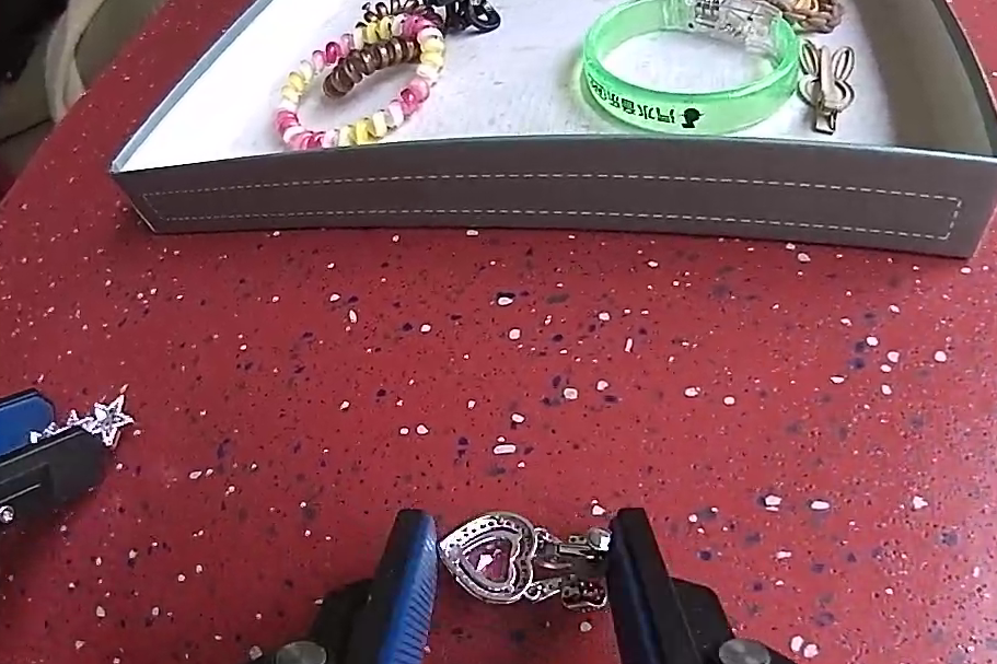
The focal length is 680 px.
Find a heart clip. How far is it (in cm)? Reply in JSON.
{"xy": [525, 565], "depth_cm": 12.5}
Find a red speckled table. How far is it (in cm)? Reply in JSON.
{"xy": [919, 404], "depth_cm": 13.8}
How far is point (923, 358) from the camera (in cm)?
14.4
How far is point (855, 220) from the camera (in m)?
0.155
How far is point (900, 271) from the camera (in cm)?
15.8
